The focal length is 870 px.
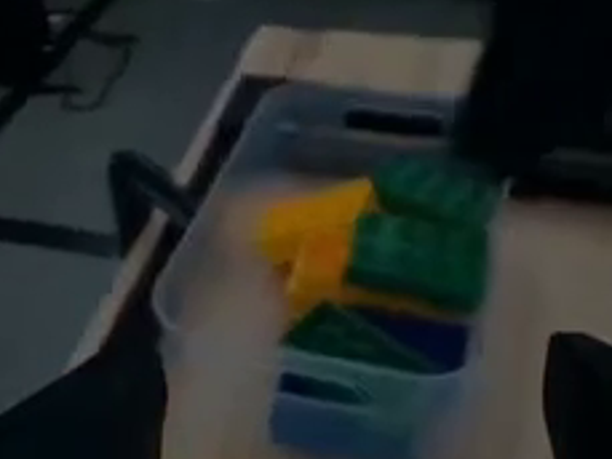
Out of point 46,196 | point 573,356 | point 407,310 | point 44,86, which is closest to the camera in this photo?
point 573,356

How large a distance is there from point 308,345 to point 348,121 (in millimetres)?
189

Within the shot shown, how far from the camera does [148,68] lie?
229.0 cm

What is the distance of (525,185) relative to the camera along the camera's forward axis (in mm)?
526

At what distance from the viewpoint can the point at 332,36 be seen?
68.8cm

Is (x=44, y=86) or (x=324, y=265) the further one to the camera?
(x=44, y=86)

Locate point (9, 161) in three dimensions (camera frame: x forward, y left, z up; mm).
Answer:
(1983, 685, 158)

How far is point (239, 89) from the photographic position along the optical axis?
605 mm

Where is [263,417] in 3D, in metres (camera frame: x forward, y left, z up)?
(0.408, 0.020, -0.089)

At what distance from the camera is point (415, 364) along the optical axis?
1.206 ft

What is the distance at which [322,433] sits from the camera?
1.229ft

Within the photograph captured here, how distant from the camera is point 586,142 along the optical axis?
1.779ft

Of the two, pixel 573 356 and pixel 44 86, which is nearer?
pixel 573 356

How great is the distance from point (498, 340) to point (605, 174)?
143 mm

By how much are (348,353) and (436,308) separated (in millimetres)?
48

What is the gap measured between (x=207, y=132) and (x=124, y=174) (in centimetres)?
8.0

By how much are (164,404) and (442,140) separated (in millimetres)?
403

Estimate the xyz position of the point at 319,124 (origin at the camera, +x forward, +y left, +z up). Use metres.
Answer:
(0.535, -0.008, 0.065)

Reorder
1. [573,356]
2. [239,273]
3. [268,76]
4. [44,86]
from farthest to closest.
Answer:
[44,86], [268,76], [239,273], [573,356]

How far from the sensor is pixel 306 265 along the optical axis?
41.9 centimetres

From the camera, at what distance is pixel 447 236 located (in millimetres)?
409

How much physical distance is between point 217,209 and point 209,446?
156 millimetres

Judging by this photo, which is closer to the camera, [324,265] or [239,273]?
[324,265]
